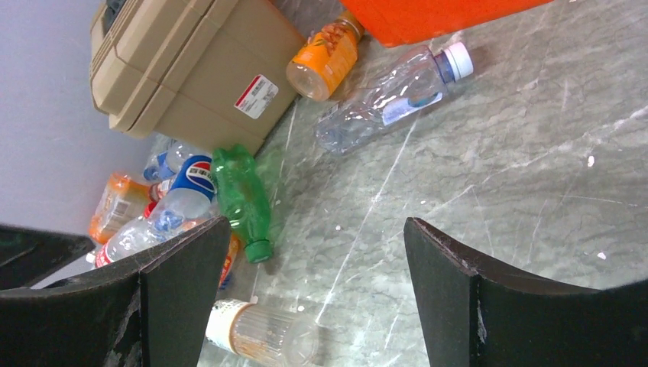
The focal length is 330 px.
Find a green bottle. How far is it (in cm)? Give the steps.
Pixel: (244, 204)
Opposite edges: (221, 211), (266, 196)
Apparent size = √((266 - 221)² + (211 - 196)²) = 47 px
True size ≈ 5.9 cm
Depth = focal length × true size / apparent size = 330 × 5.9 / 47 = 41.4 cm
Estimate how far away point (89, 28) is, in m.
0.749
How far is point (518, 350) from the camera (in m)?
0.062
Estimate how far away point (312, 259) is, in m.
0.369
